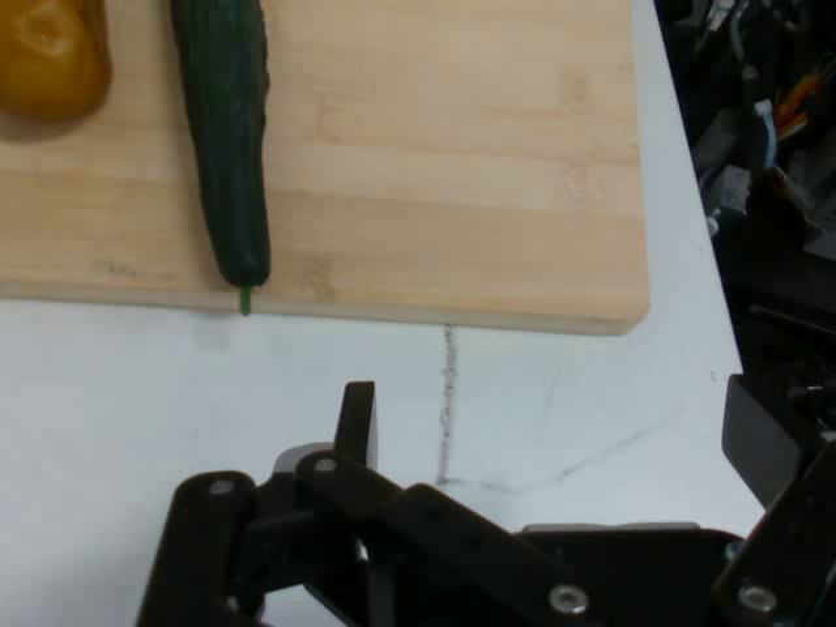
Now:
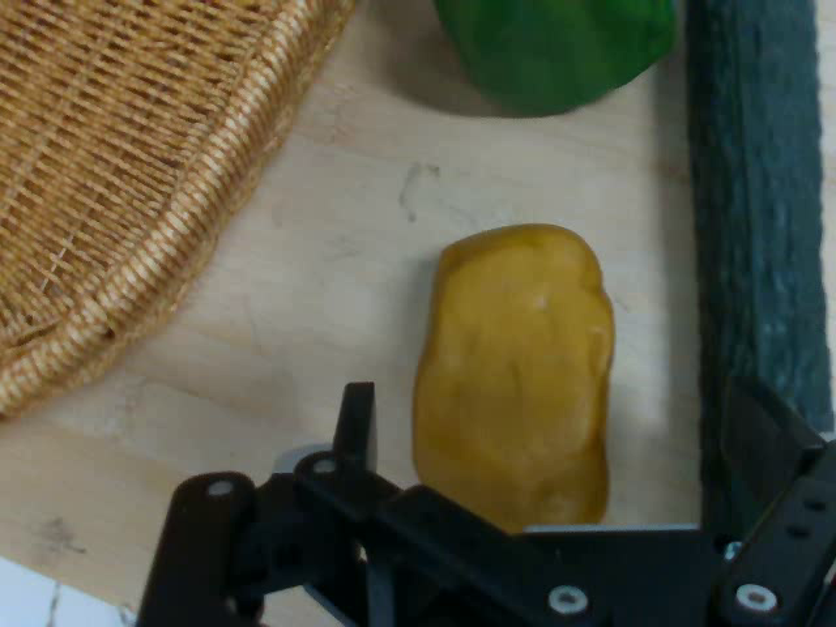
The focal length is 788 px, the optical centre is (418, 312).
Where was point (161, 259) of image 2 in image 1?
out of view
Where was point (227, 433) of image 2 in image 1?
out of view
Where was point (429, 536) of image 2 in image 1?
on the gripper
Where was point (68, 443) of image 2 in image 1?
out of view
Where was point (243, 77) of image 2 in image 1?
out of view
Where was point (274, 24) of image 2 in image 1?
out of view
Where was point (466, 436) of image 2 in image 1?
out of view
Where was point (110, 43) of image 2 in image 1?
out of view
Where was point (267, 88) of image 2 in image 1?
out of view
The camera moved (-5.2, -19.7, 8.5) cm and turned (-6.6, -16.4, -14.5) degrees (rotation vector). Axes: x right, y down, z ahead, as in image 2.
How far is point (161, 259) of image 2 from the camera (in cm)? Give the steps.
Match in image 1: out of view, so can't triangulate
Depth by eye: about 18.9 cm
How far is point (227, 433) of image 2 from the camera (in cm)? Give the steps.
Match in image 1: out of view, so can't triangulate
Depth by eye: about 25.6 cm
